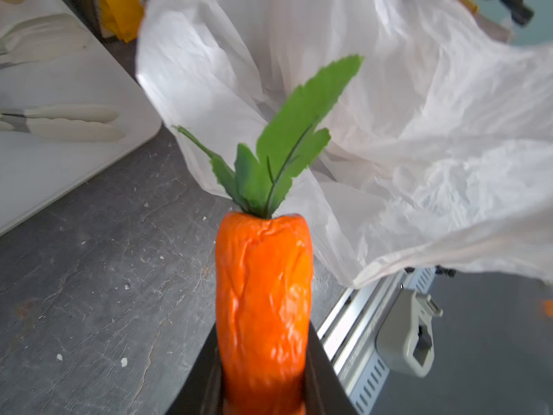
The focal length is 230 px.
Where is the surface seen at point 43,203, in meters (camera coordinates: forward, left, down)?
(0.246, 0.263, -0.004)

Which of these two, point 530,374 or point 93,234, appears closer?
point 93,234

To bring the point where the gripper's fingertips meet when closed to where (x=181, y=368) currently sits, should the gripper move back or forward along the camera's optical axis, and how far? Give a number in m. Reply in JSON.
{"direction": "forward", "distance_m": 0.173}

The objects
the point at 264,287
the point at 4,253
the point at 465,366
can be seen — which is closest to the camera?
the point at 264,287

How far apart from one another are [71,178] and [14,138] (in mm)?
73

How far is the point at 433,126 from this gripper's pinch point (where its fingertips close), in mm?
165

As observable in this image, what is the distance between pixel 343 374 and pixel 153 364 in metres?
0.259

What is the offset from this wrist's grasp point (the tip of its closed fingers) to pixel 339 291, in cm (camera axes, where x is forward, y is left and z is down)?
(28.8, -10.7, 7.7)

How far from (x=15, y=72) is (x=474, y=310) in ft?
2.739

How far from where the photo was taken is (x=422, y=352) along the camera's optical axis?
0.374 metres

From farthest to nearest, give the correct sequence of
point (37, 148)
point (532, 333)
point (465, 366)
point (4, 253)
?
point (532, 333) → point (465, 366) → point (37, 148) → point (4, 253)

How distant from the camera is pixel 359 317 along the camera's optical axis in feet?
1.273

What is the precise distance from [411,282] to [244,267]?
1.559ft

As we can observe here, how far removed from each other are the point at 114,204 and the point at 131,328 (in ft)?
0.457

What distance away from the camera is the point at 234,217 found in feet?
0.247

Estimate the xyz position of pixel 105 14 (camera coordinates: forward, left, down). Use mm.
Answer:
(292, 231, -243)

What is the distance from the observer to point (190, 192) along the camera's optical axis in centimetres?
32.4

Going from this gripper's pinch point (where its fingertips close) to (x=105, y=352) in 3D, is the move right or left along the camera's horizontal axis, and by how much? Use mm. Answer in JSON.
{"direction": "left", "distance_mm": 178}

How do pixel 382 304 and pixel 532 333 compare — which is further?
pixel 532 333

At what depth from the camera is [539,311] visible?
58.4 cm

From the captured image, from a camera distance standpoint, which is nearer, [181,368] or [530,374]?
[181,368]

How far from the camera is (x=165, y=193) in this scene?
0.309m

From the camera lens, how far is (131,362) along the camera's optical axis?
0.250 m

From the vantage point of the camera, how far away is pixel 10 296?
0.222 m

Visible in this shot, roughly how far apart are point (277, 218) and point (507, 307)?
0.712m

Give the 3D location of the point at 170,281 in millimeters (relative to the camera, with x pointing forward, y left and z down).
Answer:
(285, 133, 86)

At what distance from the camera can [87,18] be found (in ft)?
1.028
